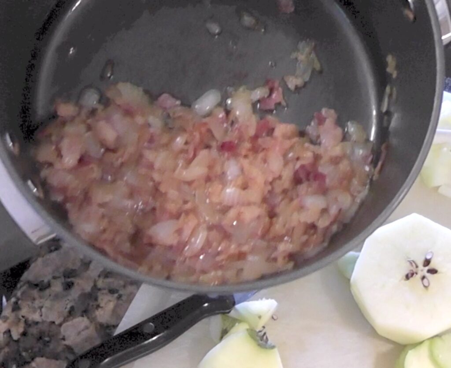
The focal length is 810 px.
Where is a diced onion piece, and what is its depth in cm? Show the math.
Location: (165, 232)
Edges: (152, 237), (179, 227)
Size in pixels = sqrt((179 - 152)^2 + (237 - 227)^2) = 29 px
Physical size ≈ 1.5 cm
Distance = focal length * physical size / size in pixels = 810 * 1.5 / 29 = 41.9 cm
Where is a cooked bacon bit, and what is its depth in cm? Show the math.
Location: (381, 161)
Edges: (375, 180), (387, 142)
Size in pixels = sqrt((387 - 375)^2 + (180 - 142)^2) = 40 px
Physical size ≈ 2.3 cm
Distance = focal length * physical size / size in pixels = 810 * 2.3 / 40 = 46.6 cm
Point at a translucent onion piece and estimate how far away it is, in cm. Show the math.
Location: (207, 102)
Edges: (195, 111), (219, 92)
Size in pixels = sqrt((219 - 195)^2 + (111 - 92)^2) = 31 px
Physical size ≈ 1.8 cm
Distance = focal length * physical size / size in pixels = 810 * 1.8 / 31 = 47.0 cm
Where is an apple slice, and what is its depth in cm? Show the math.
Location: (255, 312)
Edges: (230, 316), (276, 308)
Size in pixels = sqrt((276 - 230)^2 + (316 - 308)^2) = 47 px
Physical size ≈ 2.6 cm
Distance = focal length * physical size / size in pixels = 810 * 2.6 / 47 = 44.8 cm
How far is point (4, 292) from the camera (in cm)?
47.2
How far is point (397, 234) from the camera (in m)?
0.47
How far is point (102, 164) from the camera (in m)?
0.45
